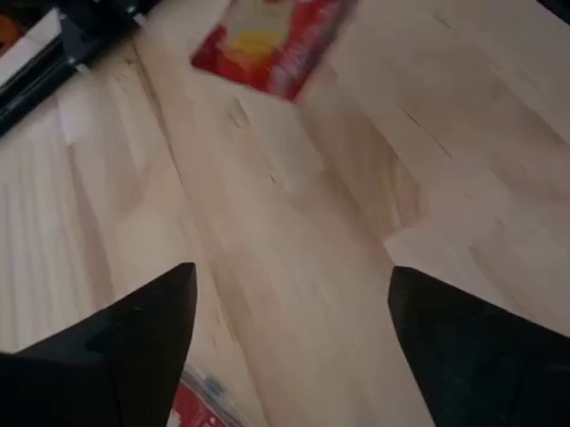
larger camera distance pixel [533, 265] or pixel [144, 236]: pixel [144, 236]
camera range to pixel [520, 94] (millimetres): 294
pixel [201, 99] distance to camera (millimetres): 421
pixel [185, 151] depth (millimetres): 404
